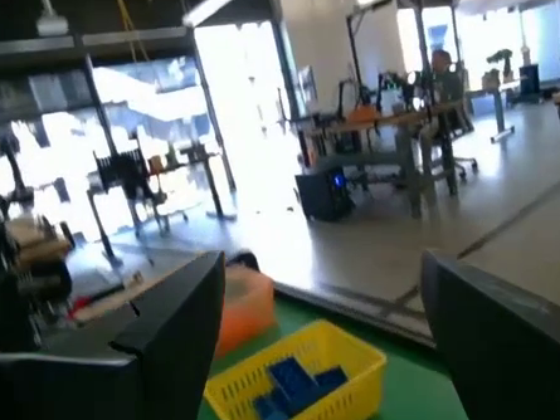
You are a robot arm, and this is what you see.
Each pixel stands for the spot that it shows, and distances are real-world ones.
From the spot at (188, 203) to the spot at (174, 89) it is 1.17 metres.
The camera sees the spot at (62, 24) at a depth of 3.83 metres.
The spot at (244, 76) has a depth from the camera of 4.35 metres.
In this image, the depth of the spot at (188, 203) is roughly 4.20 metres.
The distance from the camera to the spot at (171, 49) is 4.18 metres.
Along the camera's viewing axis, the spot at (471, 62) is 4.20 metres out.
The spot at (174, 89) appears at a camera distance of 4.21 metres.
